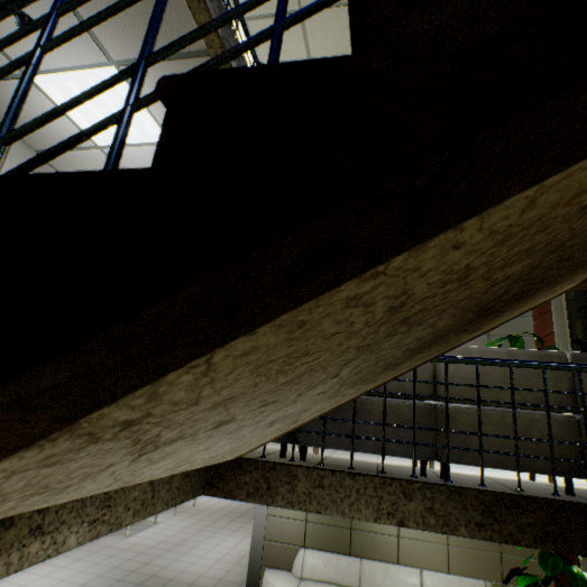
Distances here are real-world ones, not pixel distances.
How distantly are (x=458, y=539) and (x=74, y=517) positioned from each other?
323 inches

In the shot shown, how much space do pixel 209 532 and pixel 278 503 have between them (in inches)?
431

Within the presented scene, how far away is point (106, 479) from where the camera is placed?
1.29m

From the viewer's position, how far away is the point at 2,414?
0.52m

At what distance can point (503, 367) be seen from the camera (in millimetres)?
2986

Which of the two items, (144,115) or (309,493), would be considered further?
(144,115)

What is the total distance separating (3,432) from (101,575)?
10.5 m

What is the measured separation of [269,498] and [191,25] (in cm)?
381

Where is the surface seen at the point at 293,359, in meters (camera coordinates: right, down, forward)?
(0.00, 0.18, 0.96)

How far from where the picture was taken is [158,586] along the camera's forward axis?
25.6 ft

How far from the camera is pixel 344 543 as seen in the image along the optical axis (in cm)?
765

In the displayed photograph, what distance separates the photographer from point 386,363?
1.83 m

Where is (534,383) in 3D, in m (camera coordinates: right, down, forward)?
(2.00, 0.75, 2.90)

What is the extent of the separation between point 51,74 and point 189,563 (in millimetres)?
10516

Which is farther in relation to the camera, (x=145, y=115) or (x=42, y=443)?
(x=145, y=115)

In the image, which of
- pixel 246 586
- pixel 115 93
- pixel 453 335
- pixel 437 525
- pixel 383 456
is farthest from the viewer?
pixel 246 586

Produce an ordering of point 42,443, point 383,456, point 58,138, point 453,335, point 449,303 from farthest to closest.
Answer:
point 58,138
point 383,456
point 453,335
point 449,303
point 42,443

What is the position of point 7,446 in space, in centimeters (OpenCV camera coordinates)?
(-49, 27, 63)

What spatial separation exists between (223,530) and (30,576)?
18.0 feet

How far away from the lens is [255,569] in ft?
25.7

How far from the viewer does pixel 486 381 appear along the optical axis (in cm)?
298

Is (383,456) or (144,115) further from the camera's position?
(144,115)

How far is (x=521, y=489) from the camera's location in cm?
258
